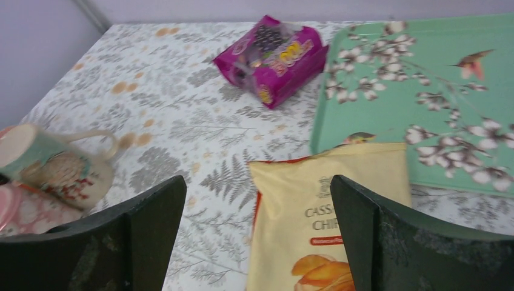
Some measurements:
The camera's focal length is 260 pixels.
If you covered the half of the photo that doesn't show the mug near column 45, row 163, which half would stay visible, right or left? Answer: Left
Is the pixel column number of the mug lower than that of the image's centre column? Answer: Yes
